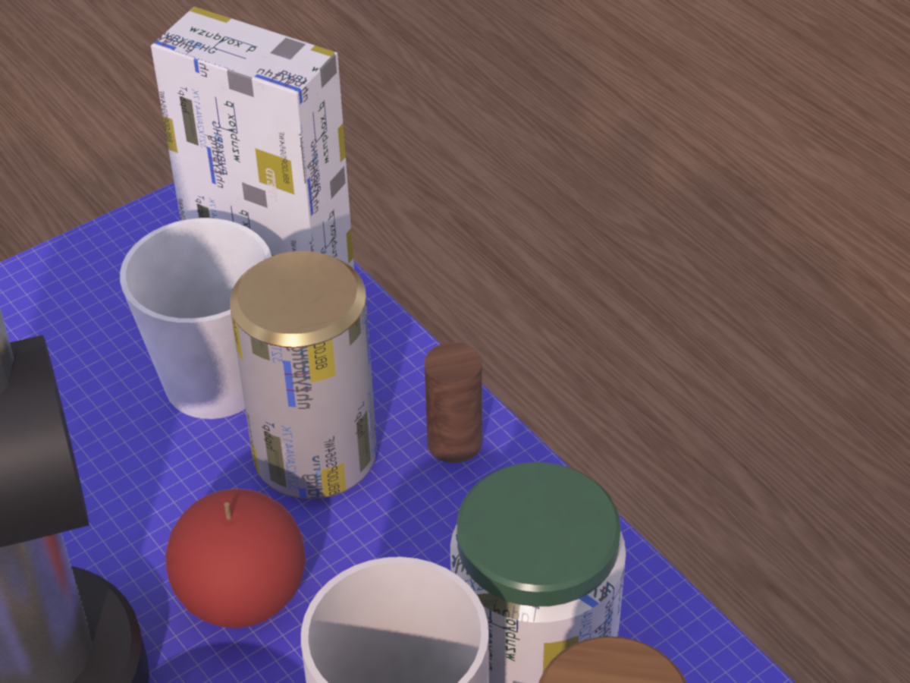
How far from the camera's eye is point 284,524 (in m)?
0.825

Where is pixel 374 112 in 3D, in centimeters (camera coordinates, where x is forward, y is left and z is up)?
(218.0, 10.2, 28.9)

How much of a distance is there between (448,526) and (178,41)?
0.286 meters

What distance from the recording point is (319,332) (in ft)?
2.681

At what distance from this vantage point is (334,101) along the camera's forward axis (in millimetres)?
898

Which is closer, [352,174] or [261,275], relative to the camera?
[261,275]

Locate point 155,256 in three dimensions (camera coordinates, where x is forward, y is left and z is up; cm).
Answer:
(92.5, 16.1, 4.6)

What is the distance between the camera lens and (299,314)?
824 mm

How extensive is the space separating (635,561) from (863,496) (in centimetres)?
92.3

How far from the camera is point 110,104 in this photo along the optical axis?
2.200m

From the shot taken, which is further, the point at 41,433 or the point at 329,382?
the point at 329,382

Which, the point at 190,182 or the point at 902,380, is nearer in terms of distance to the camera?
the point at 190,182

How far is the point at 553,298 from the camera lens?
6.368 feet

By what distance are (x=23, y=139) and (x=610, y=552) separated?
156.5 centimetres

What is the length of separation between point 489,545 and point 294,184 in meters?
0.249

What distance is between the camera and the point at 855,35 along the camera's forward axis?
7.480 feet

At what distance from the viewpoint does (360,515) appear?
0.894 m

